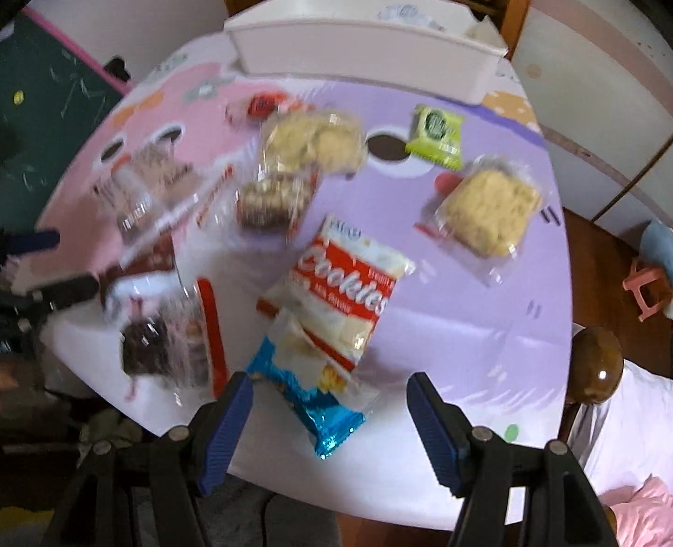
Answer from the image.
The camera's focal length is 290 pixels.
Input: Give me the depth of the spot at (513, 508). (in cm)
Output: 11.6 centimetres.
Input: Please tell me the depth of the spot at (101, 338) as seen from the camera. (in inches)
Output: 6.8 inches.
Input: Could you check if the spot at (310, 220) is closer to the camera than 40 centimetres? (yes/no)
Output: Yes.
